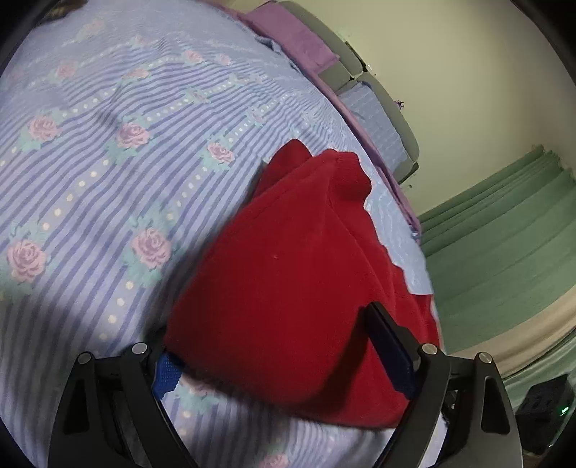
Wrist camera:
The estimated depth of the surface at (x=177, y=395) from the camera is 7.0 cm.
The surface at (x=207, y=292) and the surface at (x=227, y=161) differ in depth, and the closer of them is the surface at (x=207, y=292).
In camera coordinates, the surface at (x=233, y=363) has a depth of 7.0 cm.
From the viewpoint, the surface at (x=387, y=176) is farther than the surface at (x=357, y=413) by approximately 78.3 cm.
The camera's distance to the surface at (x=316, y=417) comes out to 9.3 cm.
